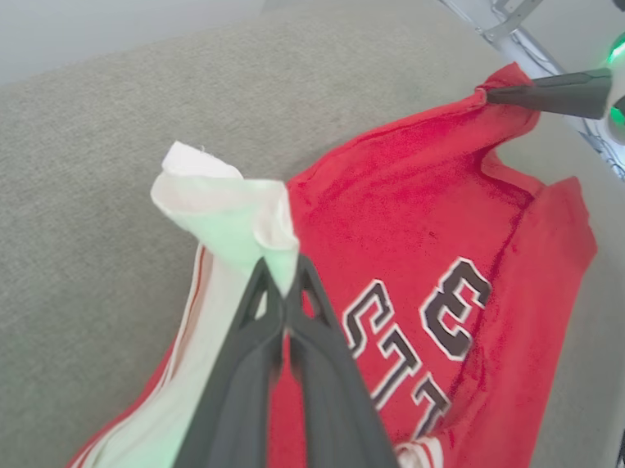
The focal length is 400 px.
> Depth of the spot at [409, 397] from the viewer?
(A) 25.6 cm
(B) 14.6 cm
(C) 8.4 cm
(A)
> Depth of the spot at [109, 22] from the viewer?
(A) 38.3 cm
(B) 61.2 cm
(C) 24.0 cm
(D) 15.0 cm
(A)
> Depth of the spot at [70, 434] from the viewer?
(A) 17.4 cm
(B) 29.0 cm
(A)
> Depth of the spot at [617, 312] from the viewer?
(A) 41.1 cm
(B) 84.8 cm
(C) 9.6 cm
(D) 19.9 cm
(A)
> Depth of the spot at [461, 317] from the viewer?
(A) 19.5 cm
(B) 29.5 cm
(B)
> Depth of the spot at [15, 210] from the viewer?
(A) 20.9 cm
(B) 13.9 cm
(A)
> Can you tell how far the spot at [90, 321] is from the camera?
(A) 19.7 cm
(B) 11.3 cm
(A)
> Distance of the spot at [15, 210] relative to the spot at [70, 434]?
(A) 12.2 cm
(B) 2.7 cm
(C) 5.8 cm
(A)
